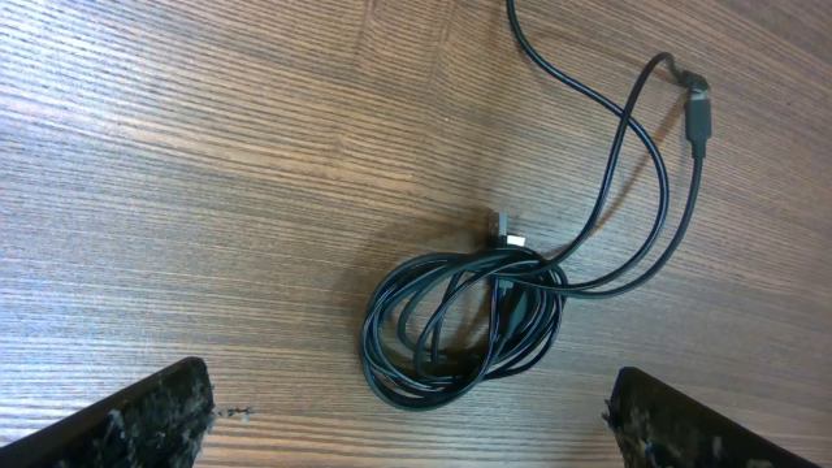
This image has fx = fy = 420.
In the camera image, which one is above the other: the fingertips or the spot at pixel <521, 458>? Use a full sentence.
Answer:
In the camera image, the fingertips are above the spot at pixel <521, 458>.
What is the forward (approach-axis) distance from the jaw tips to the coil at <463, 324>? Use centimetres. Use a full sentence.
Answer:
Along the tool axis, the coil at <463, 324> sits beyond the tool tip by 12 centimeters.
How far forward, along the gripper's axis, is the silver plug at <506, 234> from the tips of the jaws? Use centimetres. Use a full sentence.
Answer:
The gripper's remaining advance to be level with the silver plug at <506, 234> is 14 centimeters.
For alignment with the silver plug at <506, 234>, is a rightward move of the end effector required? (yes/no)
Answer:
Yes.
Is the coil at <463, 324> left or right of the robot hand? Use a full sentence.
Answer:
To reach the coil at <463, 324>, the hand has to go right.
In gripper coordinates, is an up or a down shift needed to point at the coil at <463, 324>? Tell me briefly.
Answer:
Move the gripper down.
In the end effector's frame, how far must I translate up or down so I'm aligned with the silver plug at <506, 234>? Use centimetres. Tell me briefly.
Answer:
The gripper should go 3 centimeters down.
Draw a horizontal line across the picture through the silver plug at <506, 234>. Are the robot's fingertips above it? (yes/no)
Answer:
No.
